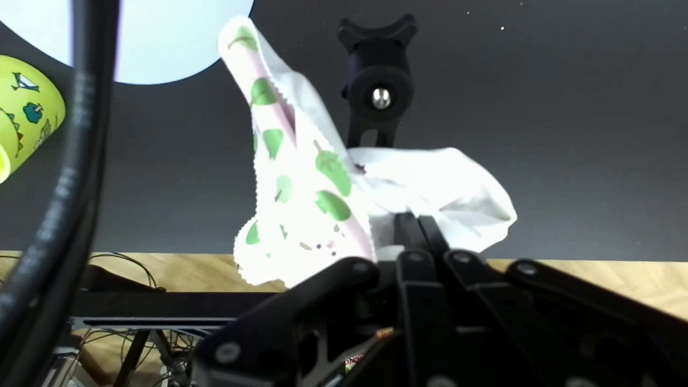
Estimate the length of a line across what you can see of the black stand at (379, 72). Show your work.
Physical size ≈ 4.9 cm
Endpoints: (377, 27), (384, 146)
Size in the image = √((384 − 377)² + (146 − 27)²) = 119 px
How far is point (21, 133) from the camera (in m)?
0.353
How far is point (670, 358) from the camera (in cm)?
8.8
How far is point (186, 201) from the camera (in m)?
0.507
